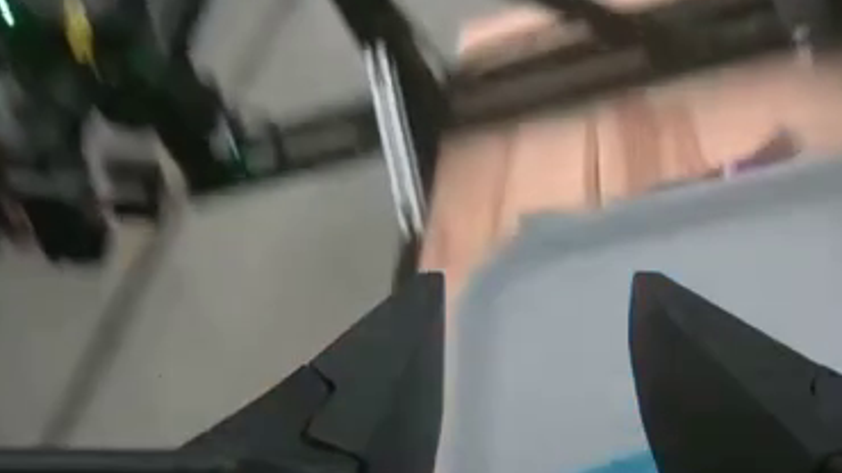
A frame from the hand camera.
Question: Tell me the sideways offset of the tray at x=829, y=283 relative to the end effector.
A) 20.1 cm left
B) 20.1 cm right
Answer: B)

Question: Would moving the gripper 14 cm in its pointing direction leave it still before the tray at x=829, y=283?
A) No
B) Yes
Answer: B)

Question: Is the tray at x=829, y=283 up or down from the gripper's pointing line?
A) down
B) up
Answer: A)

